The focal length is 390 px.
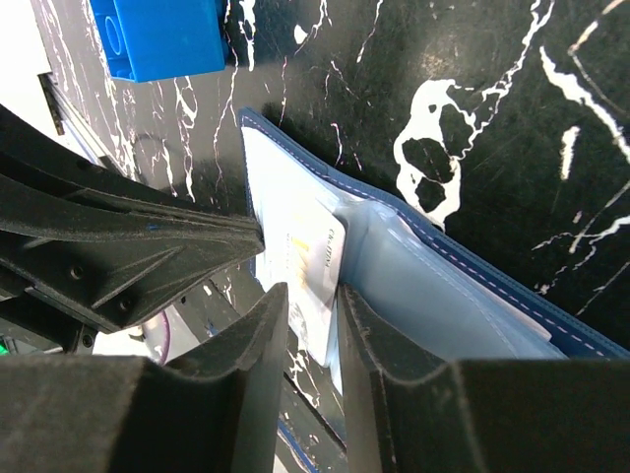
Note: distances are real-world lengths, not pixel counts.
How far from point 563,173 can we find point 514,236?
0.020m

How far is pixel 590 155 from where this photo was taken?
0.256 feet

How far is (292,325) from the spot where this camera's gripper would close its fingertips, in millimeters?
46

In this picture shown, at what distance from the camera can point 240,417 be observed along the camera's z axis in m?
0.058

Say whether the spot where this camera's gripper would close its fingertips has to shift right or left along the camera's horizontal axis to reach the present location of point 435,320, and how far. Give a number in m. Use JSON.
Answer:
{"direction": "right", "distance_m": 0.038}

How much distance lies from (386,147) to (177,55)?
0.300 ft

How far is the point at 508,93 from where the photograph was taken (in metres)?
0.086

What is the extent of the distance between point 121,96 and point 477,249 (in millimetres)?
304

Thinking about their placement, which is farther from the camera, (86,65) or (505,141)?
(86,65)

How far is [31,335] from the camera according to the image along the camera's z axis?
0.162m

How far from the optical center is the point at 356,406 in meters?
0.082

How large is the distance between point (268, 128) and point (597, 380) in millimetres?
143

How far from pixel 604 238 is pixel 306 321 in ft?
0.392

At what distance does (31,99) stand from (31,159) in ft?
1.763

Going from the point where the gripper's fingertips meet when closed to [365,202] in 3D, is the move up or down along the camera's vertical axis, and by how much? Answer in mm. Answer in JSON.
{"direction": "up", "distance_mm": 32}

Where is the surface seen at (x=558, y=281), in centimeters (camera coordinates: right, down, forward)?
(5.9, 1.0, 9.2)

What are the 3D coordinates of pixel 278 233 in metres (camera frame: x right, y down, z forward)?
(-0.016, -0.003, 0.164)

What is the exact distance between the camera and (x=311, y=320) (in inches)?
6.67

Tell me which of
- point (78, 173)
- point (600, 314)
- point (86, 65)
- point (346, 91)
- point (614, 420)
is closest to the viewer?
point (614, 420)

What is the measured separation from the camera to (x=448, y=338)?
4.50 inches

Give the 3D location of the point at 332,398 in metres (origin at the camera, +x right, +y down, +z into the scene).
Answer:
(0.009, 0.087, 0.212)

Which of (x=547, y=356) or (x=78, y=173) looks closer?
(x=547, y=356)

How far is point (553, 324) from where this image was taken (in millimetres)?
93

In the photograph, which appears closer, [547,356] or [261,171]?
[547,356]

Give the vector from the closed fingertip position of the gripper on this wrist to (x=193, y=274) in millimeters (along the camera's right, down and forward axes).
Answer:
(-58, -3, 38)

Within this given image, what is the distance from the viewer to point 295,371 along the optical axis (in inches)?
9.35

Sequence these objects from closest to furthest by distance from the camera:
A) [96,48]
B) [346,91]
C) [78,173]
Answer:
[346,91]
[78,173]
[96,48]
